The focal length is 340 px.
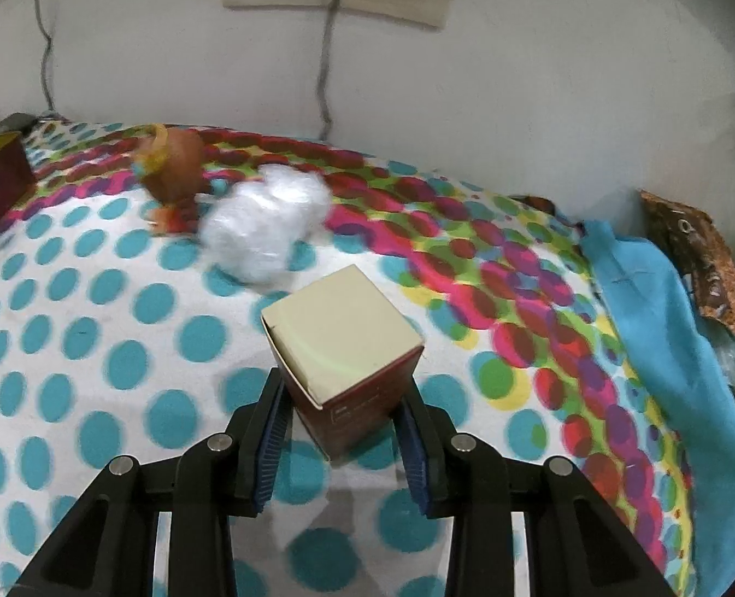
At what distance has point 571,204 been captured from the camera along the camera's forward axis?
0.832 ft

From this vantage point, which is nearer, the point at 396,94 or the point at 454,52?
the point at 454,52

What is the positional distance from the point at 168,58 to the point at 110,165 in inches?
4.48

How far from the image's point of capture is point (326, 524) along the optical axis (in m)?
0.10

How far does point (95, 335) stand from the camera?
0.12 metres

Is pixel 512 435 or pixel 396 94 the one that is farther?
pixel 396 94

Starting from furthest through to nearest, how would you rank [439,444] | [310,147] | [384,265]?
[310,147]
[384,265]
[439,444]

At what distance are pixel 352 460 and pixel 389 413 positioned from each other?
0.03m

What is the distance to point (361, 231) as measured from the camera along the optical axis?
19.3 cm

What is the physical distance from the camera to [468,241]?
20.7 centimetres

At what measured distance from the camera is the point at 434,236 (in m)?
0.20

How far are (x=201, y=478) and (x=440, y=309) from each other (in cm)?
13.4

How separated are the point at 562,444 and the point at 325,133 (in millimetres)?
274

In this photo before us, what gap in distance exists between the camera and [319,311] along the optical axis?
76 millimetres

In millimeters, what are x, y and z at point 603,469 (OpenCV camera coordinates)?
(121, 85, 122)

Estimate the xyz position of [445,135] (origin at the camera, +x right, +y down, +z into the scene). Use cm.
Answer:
(6.3, -12.7, 23.9)

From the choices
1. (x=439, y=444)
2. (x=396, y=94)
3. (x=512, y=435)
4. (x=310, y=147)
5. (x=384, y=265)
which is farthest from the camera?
(x=310, y=147)

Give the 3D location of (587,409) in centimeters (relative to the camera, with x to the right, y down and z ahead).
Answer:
(11.8, 5.8, 14.4)

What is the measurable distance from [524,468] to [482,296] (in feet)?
0.39

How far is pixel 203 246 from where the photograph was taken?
0.547ft

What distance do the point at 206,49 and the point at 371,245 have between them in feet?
0.74

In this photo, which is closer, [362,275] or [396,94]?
[362,275]

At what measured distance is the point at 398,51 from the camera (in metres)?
0.19
